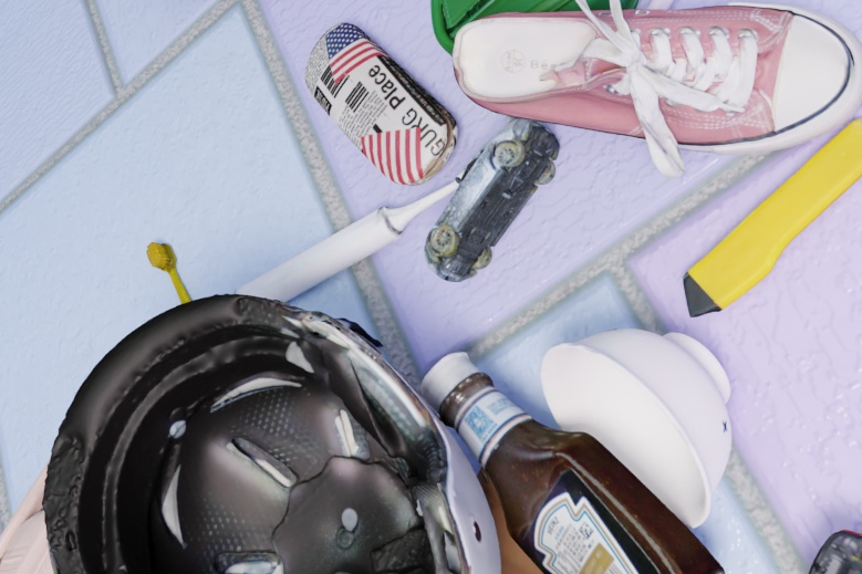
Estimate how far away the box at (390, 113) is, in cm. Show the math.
Edge pixels: (317, 41), (443, 167)
Physical size ≈ 12.9 cm
Apparent size = √((443 - 317)² + (167 - 41)²) = 178 px
Focal length ≈ 1020 px
Depth = focal length · physical size / apparent size = 1020 · 12.9 / 178 = 73.9 cm
